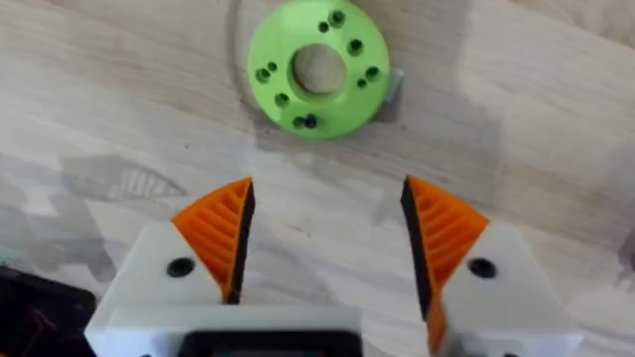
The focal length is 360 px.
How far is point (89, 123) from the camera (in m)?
0.281
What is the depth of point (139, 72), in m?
0.256
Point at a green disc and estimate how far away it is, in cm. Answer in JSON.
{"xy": [308, 23], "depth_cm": 21.1}
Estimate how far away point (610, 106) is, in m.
0.241
